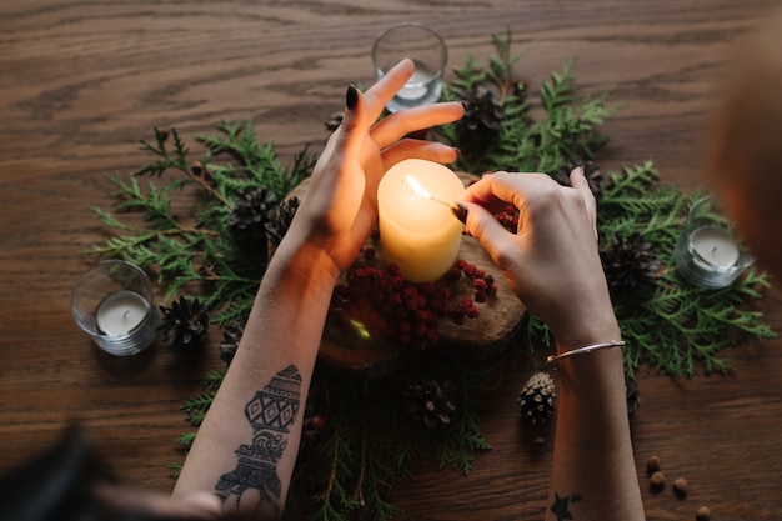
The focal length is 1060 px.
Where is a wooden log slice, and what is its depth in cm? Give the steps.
Pixel: (454, 336)
Endpoints: (321, 341), (519, 301)
Apparent span = √((519 - 321)² + (341 - 301)²) = 202 px
True span ≈ 16.4 cm
Depth = focal length × true span / apparent span = 1060 × 16.4 / 202 = 86.1 cm
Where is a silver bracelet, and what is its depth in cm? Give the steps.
Pixel: (582, 351)
Endpoints: (546, 361), (625, 341)
Apparent span = √((625 - 546)² + (361 - 341)²) = 81 px
True span ≈ 6.0 cm
Depth = focal length × true span / apparent span = 1060 × 6.0 / 81 = 78.5 cm
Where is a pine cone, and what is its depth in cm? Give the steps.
Pixel: (479, 120)
Endpoints: (472, 150), (486, 89)
Apparent span = √((486 - 472)² + (150 - 89)²) = 63 px
True span ≈ 5.6 cm
Depth = focal length × true span / apparent span = 1060 × 5.6 / 63 = 94.2 cm
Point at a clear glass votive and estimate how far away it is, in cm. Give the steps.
Pixel: (116, 307)
Endpoints: (95, 266), (139, 351)
Apparent span = √((139 - 95)² + (351 - 266)²) = 96 px
True span ≈ 8.3 cm
Depth = focal length × true span / apparent span = 1060 × 8.3 / 96 = 91.6 cm
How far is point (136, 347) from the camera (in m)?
0.906
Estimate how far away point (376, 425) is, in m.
0.876
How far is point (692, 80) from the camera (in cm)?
99.1
